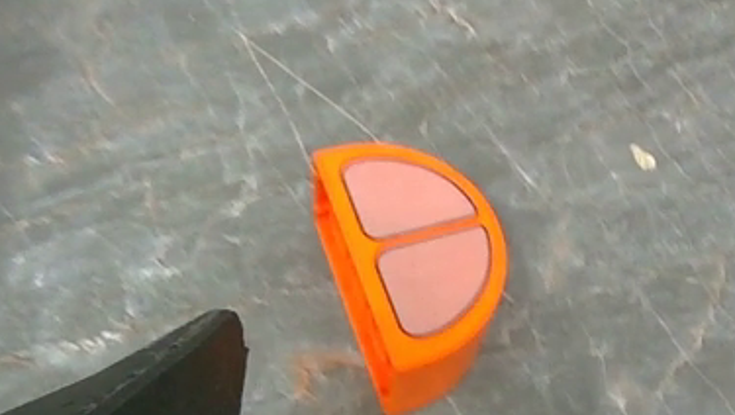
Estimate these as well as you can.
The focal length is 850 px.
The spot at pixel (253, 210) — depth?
Roughly 24.7 cm.
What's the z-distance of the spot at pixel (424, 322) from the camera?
About 19.4 cm from the camera.
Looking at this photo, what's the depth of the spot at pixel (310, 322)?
That's 22.8 cm.
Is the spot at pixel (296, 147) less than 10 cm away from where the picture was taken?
no
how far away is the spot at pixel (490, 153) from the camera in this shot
26.3 cm from the camera.
